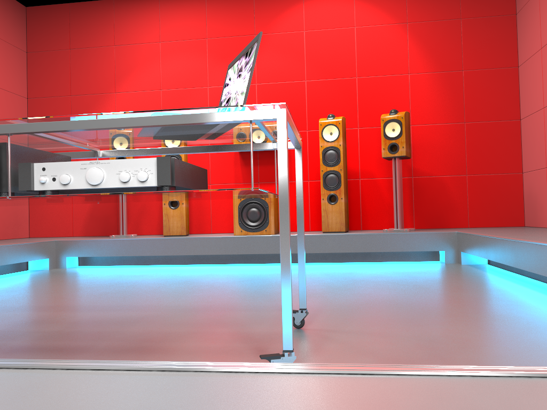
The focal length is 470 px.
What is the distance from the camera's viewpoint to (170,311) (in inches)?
82.2

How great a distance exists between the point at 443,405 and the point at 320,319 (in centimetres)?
150

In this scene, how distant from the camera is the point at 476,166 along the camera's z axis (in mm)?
4480

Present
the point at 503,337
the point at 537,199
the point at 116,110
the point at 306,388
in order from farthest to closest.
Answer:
the point at 116,110, the point at 537,199, the point at 503,337, the point at 306,388

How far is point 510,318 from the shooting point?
70.0 inches

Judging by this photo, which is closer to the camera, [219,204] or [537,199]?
[537,199]

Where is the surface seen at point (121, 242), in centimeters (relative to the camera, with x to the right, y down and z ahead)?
(-131, 32, 409)

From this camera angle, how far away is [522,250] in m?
2.43

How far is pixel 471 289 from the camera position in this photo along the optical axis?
2459mm

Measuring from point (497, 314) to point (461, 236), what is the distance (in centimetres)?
185

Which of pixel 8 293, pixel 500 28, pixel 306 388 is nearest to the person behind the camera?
pixel 306 388

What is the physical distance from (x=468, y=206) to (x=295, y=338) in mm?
3438

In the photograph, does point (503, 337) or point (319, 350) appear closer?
point (319, 350)

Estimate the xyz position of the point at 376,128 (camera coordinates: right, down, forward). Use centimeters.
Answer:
(100, -75, 461)

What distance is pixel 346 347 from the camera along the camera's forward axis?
1.44 meters

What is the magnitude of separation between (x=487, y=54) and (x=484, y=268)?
2.26 m

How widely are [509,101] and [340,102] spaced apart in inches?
62.3

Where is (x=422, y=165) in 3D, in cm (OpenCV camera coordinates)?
(143, -38, 454)

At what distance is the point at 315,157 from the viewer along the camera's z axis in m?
4.68

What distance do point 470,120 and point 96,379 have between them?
4.62 m

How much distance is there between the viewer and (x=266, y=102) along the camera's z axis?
4756mm

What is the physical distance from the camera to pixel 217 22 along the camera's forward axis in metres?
4.84

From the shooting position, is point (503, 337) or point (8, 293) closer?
point (503, 337)
